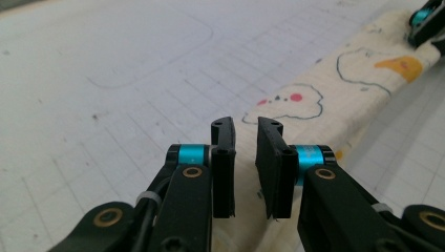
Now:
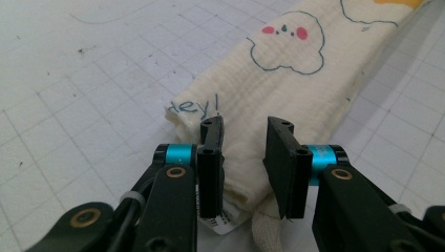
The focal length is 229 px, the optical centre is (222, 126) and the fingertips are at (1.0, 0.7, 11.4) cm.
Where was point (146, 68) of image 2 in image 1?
[153, 137]
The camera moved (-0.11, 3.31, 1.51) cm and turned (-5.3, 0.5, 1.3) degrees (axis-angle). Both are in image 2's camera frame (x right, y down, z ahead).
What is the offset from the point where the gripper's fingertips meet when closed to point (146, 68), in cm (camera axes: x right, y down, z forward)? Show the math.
Same point in image 1: (153, 137)
Lens distortion: small
Without the rotation = (153, 137) rotated by (5.3, -0.5, -1.3) degrees = (151, 117)
Disparity in y = 117 - 68 = 49 px
Pixels from centre = 117 - 126 = -9 px
Depth = (focal length · move down - pixels from centre · move ahead) / disparity = (229 · 3.31 - (-9) · 1.51) / 49 = (757.99 - (-13.59)) / 49 = 771.58 / 49 = 15.7 cm
Right of the camera = (x - centre x) · depth / focal length = (146 - 222) · 15.7 / 229 = -5.2 cm
Down from the camera = (y - centre y) · depth / focal length = (68 - 126) · 15.7 / 229 = -4.0 cm
Offset = (right, down, depth) - fingertips = (-5.2, -4.0, 15.7) - (1.0, 0.7, 11.4) = (-6.2, -4.7, 4.3) cm
If I closed now, would that point be between the fingertips? no
